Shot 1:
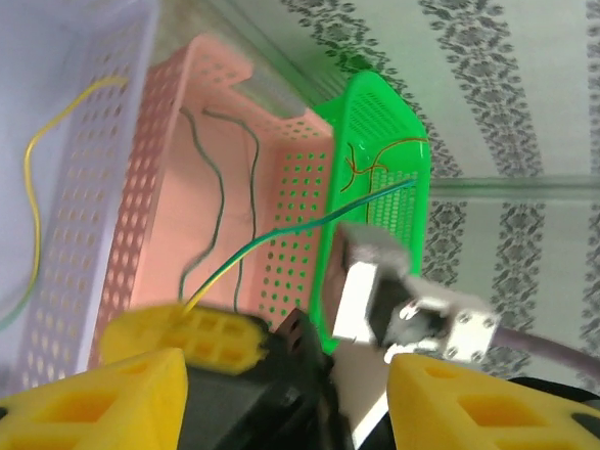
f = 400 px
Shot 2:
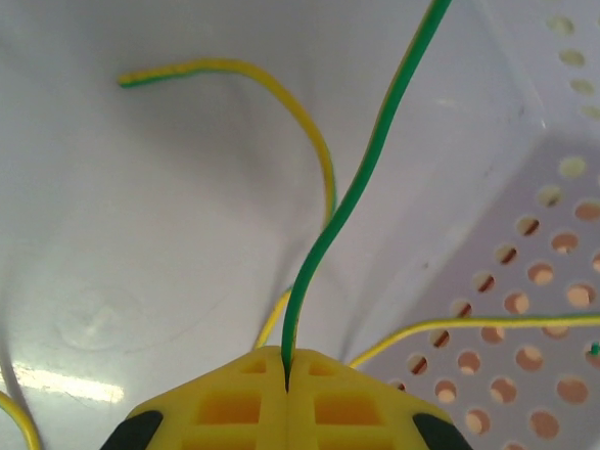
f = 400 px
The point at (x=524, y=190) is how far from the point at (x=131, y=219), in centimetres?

15.6

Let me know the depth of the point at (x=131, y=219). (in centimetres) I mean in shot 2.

11.0

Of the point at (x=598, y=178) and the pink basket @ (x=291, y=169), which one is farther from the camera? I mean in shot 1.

point at (x=598, y=178)

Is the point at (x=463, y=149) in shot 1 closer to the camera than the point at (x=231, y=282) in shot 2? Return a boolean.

false

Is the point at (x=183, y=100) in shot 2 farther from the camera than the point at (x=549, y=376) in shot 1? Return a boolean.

false

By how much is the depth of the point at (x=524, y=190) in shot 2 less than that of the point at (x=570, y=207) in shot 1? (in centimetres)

53.2

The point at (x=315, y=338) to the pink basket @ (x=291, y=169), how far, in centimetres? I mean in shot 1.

29.7

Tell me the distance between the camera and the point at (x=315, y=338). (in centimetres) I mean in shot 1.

20.2

